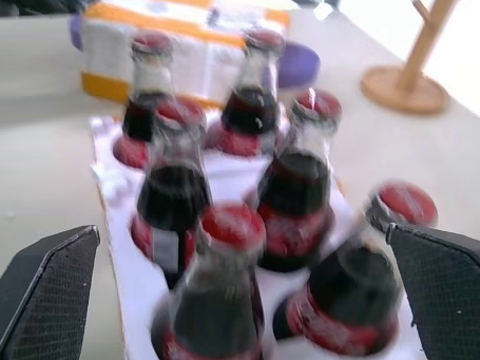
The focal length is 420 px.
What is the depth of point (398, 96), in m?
0.620
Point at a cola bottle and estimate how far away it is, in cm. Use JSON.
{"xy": [153, 48], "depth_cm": 29.2}
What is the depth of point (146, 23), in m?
0.490
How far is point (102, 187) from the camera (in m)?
0.290
